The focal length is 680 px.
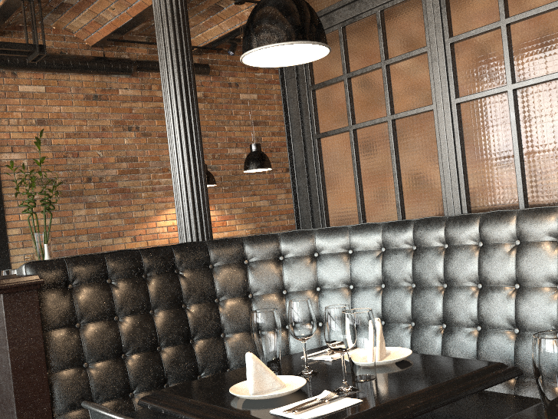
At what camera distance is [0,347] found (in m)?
2.78

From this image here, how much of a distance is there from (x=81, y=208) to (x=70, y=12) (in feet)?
6.85

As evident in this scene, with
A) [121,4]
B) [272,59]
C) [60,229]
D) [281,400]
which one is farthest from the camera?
[60,229]

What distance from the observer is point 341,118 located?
4.09m

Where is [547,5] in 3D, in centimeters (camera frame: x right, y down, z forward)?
(118, -89, 298)

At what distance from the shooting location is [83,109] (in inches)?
306

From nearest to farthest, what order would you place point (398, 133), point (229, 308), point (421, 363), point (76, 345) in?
1. point (421, 363)
2. point (76, 345)
3. point (229, 308)
4. point (398, 133)

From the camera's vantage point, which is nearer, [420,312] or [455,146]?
[420,312]

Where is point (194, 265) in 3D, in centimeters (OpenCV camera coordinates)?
(-42, 28, 336)

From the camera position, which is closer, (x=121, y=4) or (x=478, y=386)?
(x=478, y=386)

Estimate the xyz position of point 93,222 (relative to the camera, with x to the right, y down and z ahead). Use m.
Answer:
(-2.10, 0.15, 7.73)

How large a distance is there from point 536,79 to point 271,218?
6.37 metres

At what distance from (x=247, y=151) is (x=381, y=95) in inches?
212

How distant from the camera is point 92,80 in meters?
7.88

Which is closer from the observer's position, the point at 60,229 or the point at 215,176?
the point at 60,229

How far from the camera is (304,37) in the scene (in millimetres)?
2058

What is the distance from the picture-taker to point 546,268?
2.55m

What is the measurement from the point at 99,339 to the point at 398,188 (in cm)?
178

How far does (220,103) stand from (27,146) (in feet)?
8.46

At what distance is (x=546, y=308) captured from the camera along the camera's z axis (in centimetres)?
252

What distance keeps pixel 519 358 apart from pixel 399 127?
5.10ft

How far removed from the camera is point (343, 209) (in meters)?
4.14

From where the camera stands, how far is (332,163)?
4.18 metres
